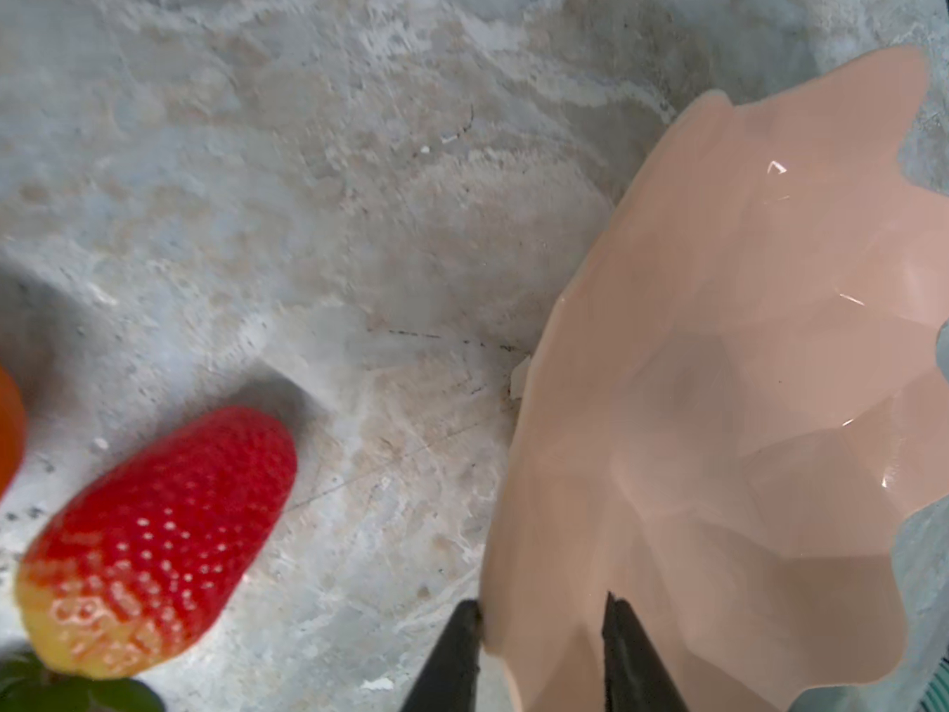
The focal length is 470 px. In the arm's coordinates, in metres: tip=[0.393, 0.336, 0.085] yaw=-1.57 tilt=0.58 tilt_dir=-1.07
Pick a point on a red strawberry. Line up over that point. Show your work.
Red strawberry: at (133, 569)
Going straight down, the gripper lands at: (421, 475)
Gap right in the image ~ -0.071 m
Gap up in the image ~ 0.008 m (as if seen from straight overhead; perspective puts the point's pixel below the landing spot)
Image right, in the arm's axes = (cos(yaw), sin(yaw)) = (cos(-1.57), sin(-1.57)) = (0.001, -1.000)
Image up, in the arm's axes = (-sin(yaw), cos(yaw)) = (1.000, 0.001)
Move = gap right * image right + gap up * image up = -0.071 * (0.001, -1.000) + 0.008 * (1.000, 0.001) = (0.008, 0.071) m
Goal = tip + move = (0.393, 0.336) + (0.008, 0.071) = (0.401, 0.407) m
Distance to move = sqrt(0.008**2 + 0.071**2) = 0.071 m
Lined up before moving (within 0.02 m)? 0.071 >= 0.02, so no
